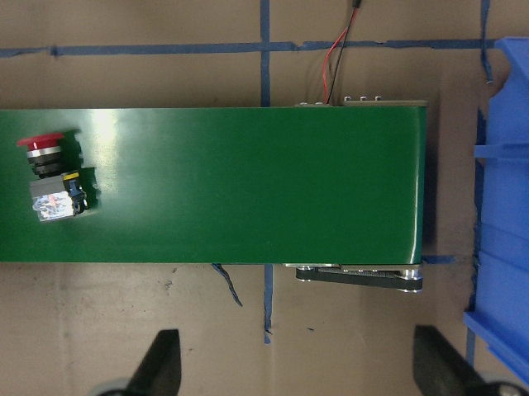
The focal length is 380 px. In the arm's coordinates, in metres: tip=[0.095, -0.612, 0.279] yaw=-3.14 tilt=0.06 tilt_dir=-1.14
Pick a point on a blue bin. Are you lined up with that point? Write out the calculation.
Blue bin: pixel (498, 319)
Where the gripper would land: (284, 245)
Error right in the picture ≈ 0.217 m
Error up in the picture ≈ -0.085 m
Picture right, in the arm's axes = (cos(yaw), sin(yaw)) = (cos(-3.14), sin(-3.14)) = (-1.000, -0.002)
Picture up, in the arm's axes = (-sin(yaw), cos(yaw)) = (0.002, -1.000)
Move = error right * picture right + error up * picture up = 0.217 * (-1.000, -0.002) + (-0.085) * (0.002, -1.000) = (-0.217, 0.085) m
New position = tip + move = (0.095, -0.612) + (-0.217, 0.085) = (-0.122, -0.527) m
Distance to move = sqrt((-0.217)^2 + 0.085^2) = 0.233 m
Lined up (within 0.02 m)? 0.233 >= 0.02, so no
